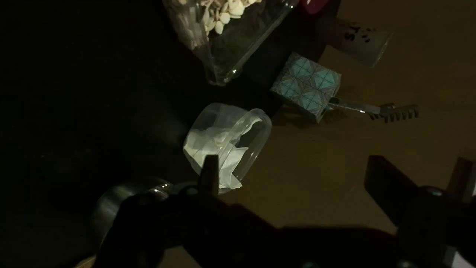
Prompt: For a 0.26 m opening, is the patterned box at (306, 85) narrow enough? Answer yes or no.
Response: yes

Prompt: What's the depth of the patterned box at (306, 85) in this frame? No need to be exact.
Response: 63 cm

